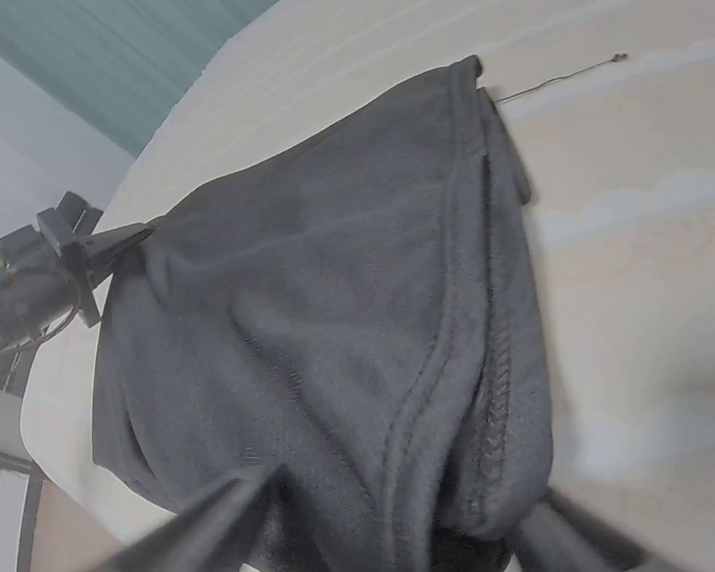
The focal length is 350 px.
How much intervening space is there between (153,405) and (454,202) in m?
0.22

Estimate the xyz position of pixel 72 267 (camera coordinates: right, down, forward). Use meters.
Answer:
(-0.215, -0.014, 0.223)

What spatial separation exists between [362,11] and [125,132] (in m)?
2.25

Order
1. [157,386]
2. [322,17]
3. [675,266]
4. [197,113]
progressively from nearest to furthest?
1. [675,266]
2. [157,386]
3. [322,17]
4. [197,113]

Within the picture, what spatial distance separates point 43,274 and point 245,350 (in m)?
0.18

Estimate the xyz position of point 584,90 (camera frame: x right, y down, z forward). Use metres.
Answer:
(0.106, -0.092, 0.134)

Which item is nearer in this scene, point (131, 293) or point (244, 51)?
point (131, 293)

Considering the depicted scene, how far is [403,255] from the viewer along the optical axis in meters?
0.16

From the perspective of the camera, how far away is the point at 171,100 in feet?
5.75

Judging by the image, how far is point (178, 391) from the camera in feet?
0.67

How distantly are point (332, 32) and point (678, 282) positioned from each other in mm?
465

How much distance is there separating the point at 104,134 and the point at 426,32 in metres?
2.53

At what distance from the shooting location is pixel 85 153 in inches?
71.40

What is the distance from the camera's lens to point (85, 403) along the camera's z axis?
30.4 cm

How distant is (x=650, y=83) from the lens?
11.5 cm

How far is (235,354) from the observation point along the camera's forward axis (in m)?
0.19

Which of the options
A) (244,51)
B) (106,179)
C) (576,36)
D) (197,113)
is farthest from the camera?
(106,179)

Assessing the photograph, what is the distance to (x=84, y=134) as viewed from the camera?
5.925 ft

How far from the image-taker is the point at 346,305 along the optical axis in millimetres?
167

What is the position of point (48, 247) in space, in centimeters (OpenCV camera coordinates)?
(-23.2, -2.9, 21.3)

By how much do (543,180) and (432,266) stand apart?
2.30 inches

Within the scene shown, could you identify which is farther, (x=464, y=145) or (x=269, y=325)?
(x=269, y=325)

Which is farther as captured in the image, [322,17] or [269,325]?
[322,17]
